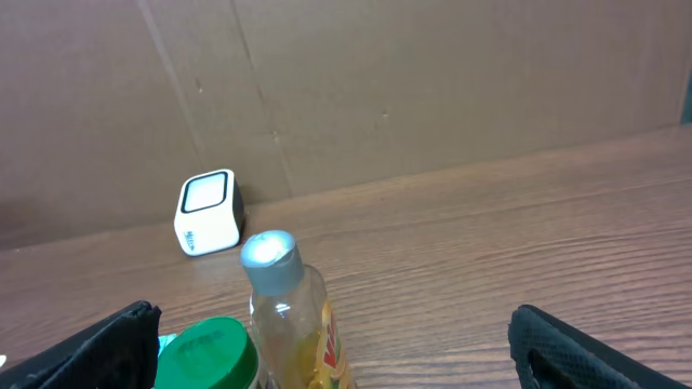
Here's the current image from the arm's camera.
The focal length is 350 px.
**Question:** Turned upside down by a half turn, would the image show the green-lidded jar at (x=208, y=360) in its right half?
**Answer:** Yes

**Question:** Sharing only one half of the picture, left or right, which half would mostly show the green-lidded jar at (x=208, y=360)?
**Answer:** Left

